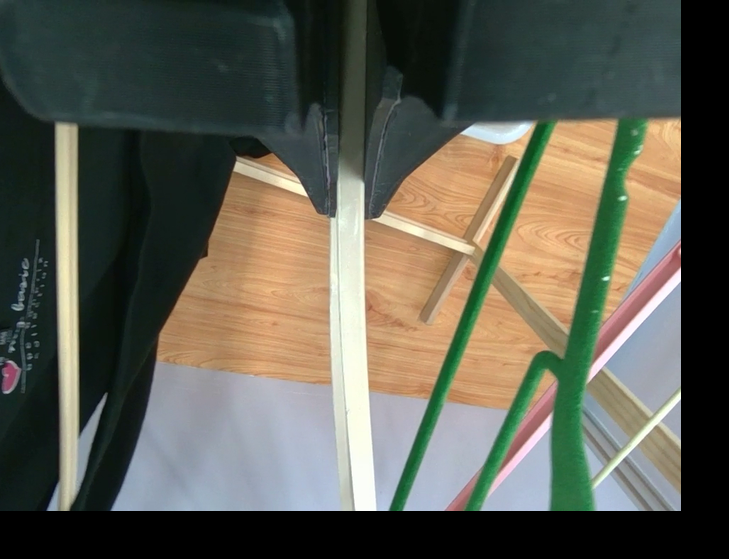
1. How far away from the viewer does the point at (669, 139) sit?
64.3 centimetres
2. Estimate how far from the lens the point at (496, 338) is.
75.2 centimetres
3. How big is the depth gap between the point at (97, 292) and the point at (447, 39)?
23.2 centimetres
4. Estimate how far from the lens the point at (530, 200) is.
65.3 centimetres
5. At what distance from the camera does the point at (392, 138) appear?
8.5 centimetres
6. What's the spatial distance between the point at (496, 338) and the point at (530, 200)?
24.0 centimetres
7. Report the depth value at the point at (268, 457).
58.0 centimetres
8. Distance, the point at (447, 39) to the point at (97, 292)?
27.8 centimetres
